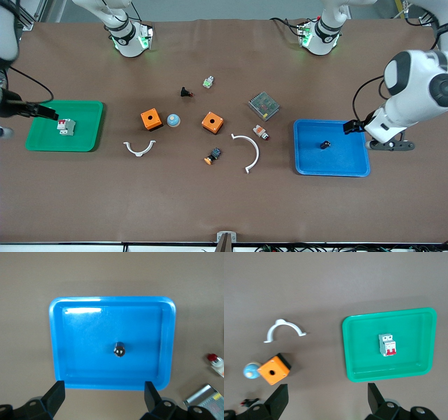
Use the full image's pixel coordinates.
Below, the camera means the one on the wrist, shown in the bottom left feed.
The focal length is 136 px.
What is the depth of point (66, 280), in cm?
36.7
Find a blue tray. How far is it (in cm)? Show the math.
Position in the image: (56, 340)
Edges: (51, 343), (173, 343)
Span in the image = 173 - 51 = 122 px
True span: about 33.4 cm
Distance from the camera = focal length * true span / span in the image = 136 * 33.4 / 122 = 37.2 cm
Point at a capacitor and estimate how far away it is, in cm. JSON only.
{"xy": [119, 349], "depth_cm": 35.2}
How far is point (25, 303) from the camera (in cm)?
38.3
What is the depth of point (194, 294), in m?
0.364
